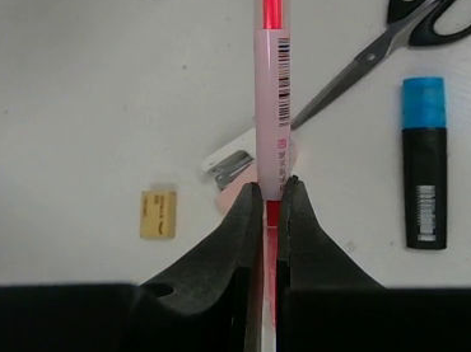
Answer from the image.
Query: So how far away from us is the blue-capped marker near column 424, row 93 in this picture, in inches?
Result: 12 in
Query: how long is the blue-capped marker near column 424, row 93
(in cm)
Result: 10 cm
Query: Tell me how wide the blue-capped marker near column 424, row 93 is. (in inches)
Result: 1 in
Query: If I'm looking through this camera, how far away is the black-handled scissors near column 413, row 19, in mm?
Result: 326 mm
